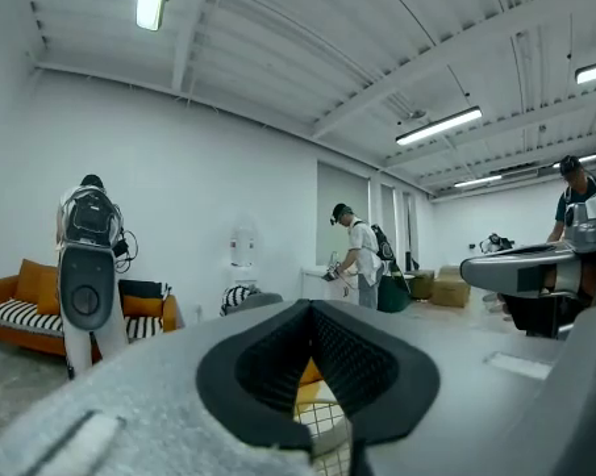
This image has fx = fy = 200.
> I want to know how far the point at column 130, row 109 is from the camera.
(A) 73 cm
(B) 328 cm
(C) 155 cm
C
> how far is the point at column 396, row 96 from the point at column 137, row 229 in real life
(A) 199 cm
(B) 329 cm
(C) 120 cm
B
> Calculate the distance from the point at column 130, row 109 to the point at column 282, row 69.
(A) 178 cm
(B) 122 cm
A
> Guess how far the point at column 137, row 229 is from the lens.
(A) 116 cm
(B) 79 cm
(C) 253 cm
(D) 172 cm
D
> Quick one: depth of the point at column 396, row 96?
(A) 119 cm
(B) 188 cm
B
